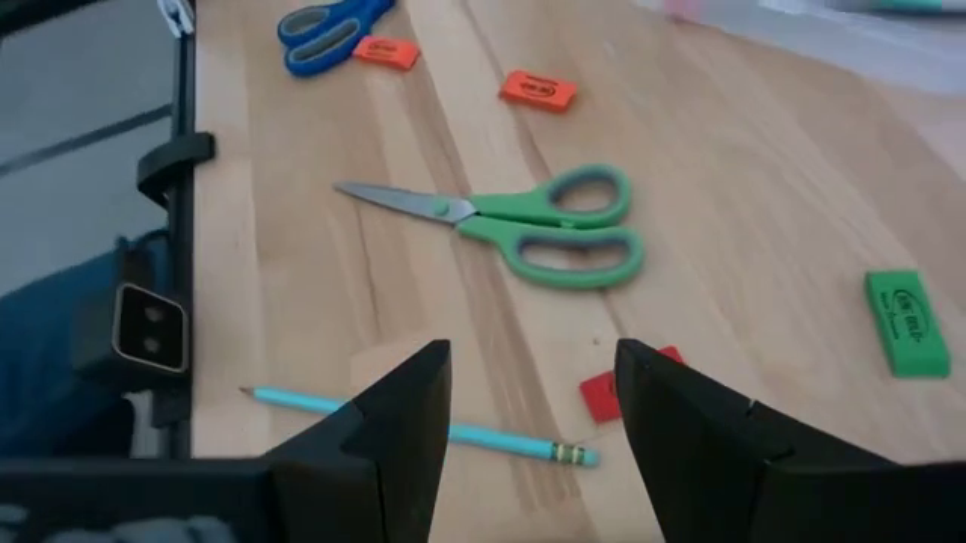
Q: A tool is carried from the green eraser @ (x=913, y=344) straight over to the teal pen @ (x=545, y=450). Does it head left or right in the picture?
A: left
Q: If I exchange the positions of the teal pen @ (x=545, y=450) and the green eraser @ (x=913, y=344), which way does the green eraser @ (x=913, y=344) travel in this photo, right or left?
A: left
